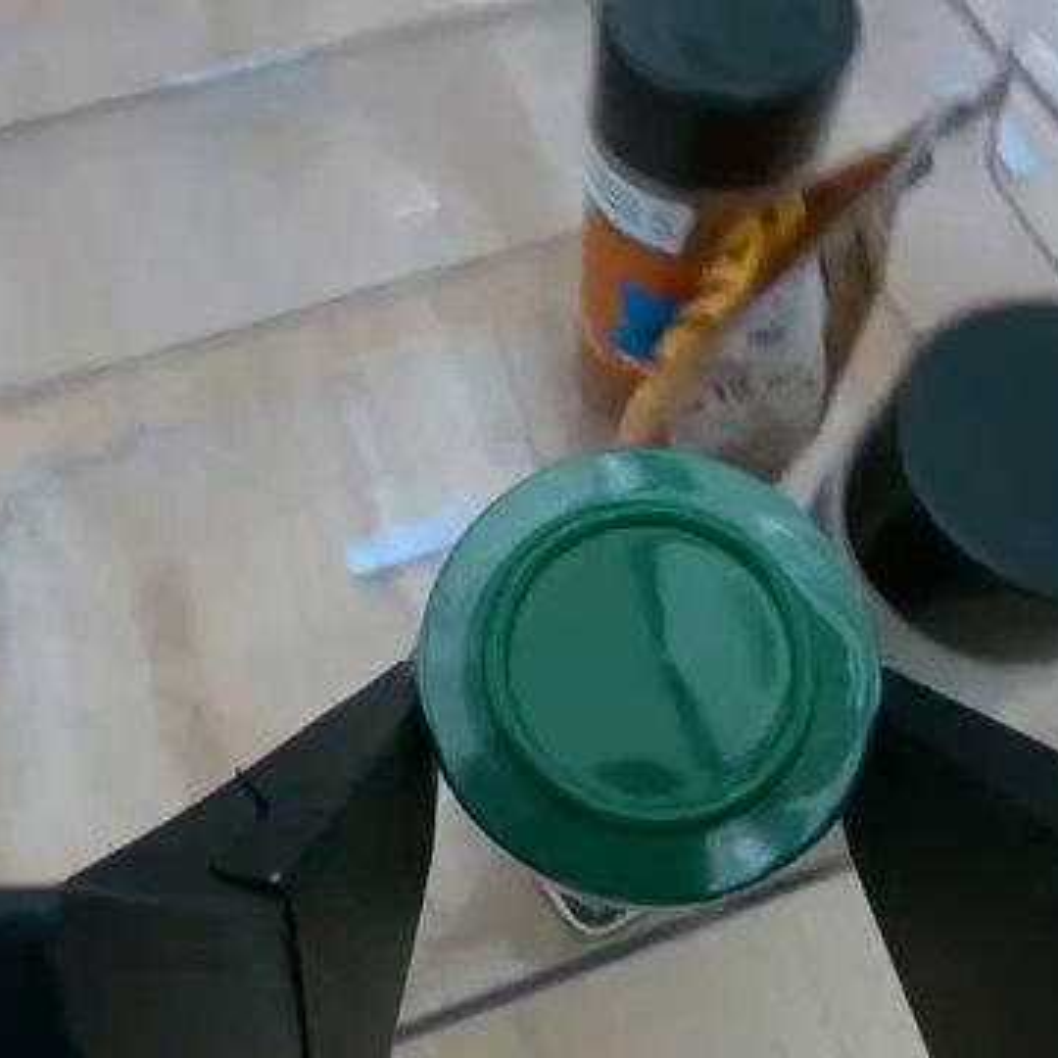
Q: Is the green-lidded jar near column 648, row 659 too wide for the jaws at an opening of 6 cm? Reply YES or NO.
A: NO.
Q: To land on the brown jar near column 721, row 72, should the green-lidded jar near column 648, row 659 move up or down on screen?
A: Up.
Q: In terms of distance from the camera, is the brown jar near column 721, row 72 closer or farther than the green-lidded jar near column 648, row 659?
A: Farther.
